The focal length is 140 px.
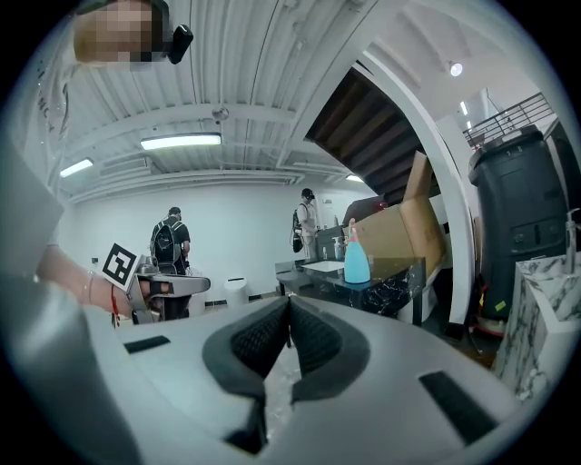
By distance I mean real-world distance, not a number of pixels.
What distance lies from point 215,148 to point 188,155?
1.870 ft

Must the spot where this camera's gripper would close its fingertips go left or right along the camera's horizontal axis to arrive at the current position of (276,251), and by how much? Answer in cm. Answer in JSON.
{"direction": "left", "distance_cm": 28.0}

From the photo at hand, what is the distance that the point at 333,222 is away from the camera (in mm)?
3402

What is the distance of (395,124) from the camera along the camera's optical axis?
126.2 centimetres

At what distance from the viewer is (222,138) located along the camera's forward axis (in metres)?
1.640

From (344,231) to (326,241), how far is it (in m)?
0.607

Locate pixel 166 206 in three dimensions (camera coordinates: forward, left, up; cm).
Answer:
(222.1, 252.8, 51.5)

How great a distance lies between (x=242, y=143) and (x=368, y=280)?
241.2cm

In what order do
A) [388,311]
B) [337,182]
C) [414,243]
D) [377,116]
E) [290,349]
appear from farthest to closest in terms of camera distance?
1. [337,182]
2. [377,116]
3. [290,349]
4. [414,243]
5. [388,311]

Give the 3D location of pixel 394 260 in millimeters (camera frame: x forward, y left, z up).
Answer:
(596, -533, -146)

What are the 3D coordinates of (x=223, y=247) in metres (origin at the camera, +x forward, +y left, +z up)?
(2.497, 1.288, -0.305)

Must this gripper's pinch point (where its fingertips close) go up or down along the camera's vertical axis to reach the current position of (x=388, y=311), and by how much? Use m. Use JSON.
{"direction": "down", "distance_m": 0.207}

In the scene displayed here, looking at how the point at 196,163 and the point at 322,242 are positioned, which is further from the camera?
the point at 196,163

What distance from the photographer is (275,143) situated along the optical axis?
223.6 cm

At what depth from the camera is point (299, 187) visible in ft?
10.690

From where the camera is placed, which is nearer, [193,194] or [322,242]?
[322,242]

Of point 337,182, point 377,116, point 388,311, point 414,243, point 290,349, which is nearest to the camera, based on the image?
point 388,311

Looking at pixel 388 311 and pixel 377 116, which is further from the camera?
pixel 377 116

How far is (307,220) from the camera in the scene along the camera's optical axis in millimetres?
2198

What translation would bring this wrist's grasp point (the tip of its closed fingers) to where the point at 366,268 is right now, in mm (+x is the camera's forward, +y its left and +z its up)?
(288, -248, -63)

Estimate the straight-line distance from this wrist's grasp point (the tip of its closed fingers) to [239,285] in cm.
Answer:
227.7

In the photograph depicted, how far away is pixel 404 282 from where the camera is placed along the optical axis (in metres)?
0.396

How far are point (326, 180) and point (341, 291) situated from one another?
3478 mm

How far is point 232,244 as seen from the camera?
2.559m

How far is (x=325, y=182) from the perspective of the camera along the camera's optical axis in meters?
3.531

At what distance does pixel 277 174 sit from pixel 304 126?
1.189 metres

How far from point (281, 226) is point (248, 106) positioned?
2219mm
